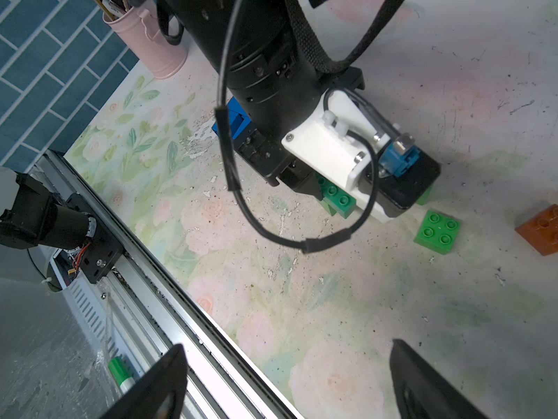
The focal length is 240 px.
In image pixels, stepping by dx = x of the orange brick @ (551, 229) minus x of the green square moves you which way, right or left? Right
If image x increased to the left instead, would the x of the green square minus the x of the orange brick @ (551, 229) be positive or negative? Positive
